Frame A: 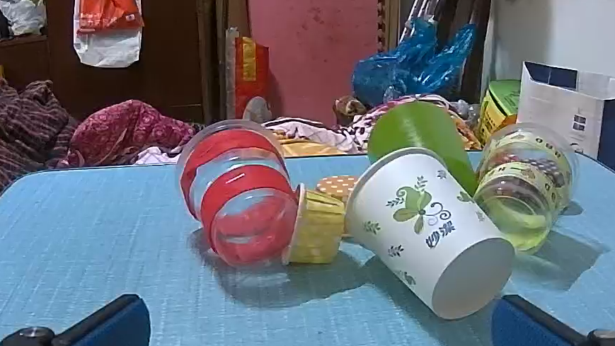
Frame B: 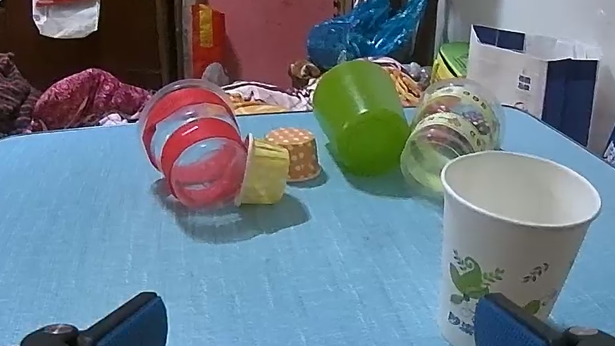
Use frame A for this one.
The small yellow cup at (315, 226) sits 298 millimeters from the camera.
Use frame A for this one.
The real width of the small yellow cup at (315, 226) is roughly 29 millimeters.
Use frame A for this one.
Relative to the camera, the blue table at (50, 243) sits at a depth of 334 millimeters.
